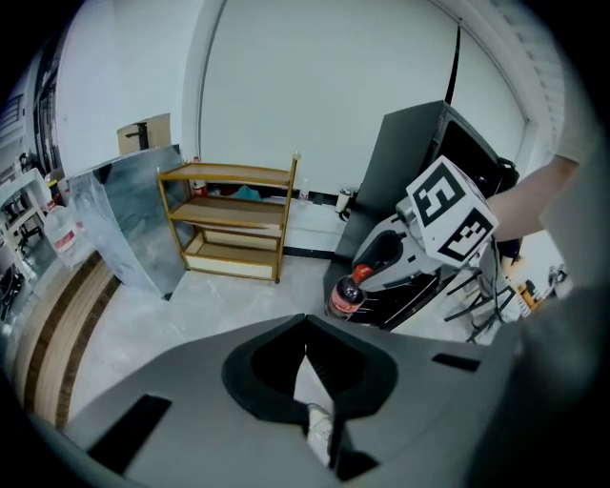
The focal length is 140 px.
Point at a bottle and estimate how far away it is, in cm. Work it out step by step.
Pixel: (346, 298)
Edge pixels: (337, 283), (364, 301)
Size in pixels = sqrt((364 - 337)^2 + (301 - 283)^2) = 32 px
Actual size ≈ 5.7 cm
Distance = focal length * actual size / size in pixels = 140 * 5.7 / 32 = 24.9 cm
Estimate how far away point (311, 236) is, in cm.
112.2
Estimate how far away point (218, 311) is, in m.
0.75
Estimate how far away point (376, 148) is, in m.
0.52
